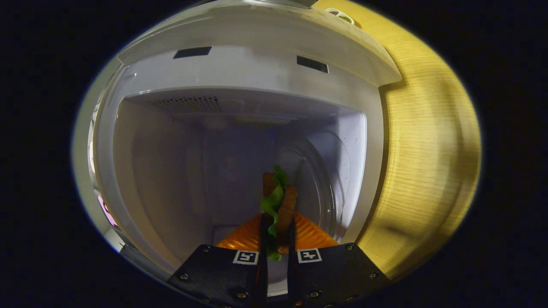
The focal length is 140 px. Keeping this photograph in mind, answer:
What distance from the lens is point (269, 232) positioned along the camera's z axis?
9.4cm

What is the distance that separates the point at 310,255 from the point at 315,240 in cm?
2.3

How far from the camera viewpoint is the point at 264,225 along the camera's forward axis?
0.10 m

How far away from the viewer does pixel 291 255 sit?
0.06 metres

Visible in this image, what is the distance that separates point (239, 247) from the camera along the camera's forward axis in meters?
0.07

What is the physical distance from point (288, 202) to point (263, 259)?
0.214 ft

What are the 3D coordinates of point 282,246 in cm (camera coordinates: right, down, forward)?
(0.6, 8.4, 8.9)

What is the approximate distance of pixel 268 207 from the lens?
11.1 cm

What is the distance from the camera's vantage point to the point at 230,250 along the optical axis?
0.06 m

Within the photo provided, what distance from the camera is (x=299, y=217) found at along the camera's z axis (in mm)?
114

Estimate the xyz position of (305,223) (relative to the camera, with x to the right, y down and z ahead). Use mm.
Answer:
(26, 65, 103)

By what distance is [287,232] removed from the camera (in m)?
0.10

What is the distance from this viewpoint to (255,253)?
2.44 inches

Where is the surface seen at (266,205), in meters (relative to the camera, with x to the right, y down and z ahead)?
(-0.008, 0.048, 0.113)
